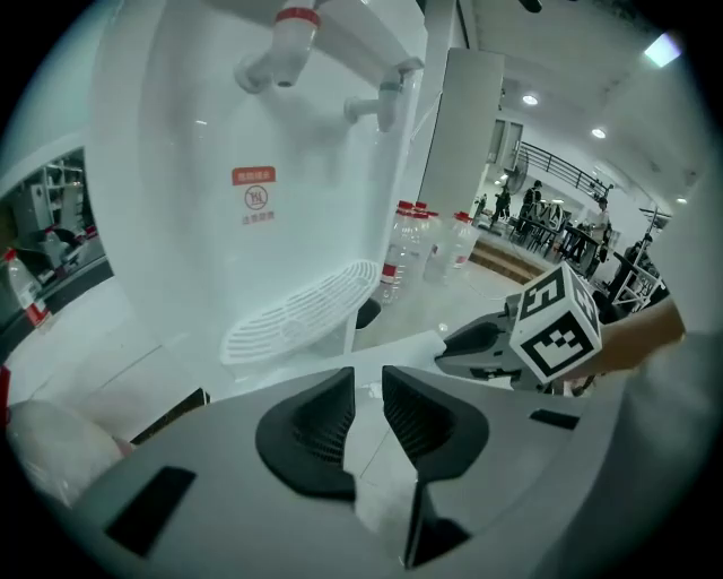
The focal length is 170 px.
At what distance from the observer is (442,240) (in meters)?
1.06

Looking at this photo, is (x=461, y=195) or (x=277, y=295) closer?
(x=277, y=295)

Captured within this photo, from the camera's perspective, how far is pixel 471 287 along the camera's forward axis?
1.23 m

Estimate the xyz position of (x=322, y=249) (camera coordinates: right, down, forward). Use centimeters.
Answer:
(-4.8, -4.6, 19.9)

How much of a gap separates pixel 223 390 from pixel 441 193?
1451 mm

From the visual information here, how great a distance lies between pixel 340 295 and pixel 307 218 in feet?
0.30

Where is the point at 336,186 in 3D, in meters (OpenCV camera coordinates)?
(-0.030, -0.114, 0.174)

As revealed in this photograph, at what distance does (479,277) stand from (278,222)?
1.72 meters

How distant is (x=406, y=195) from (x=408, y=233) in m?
0.68

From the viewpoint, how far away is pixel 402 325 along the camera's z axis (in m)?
0.83

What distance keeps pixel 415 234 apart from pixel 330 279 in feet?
2.17

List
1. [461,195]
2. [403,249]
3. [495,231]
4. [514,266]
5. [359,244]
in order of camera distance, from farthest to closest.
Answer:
[495,231] → [514,266] → [461,195] → [403,249] → [359,244]

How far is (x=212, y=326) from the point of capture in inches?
4.02

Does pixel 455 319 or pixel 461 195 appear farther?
pixel 461 195

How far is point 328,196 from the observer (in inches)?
6.79

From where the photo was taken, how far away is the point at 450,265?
42.49 inches

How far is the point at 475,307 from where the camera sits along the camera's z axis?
103.7 centimetres

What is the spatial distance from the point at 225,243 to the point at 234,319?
0.06 m

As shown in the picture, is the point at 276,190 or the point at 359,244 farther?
the point at 359,244

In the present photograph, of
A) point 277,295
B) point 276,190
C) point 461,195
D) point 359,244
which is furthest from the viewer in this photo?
point 461,195

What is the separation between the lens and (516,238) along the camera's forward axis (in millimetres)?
2191

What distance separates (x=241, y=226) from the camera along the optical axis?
0.355ft

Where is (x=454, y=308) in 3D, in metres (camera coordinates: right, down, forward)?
(0.580, 0.130, 0.999)
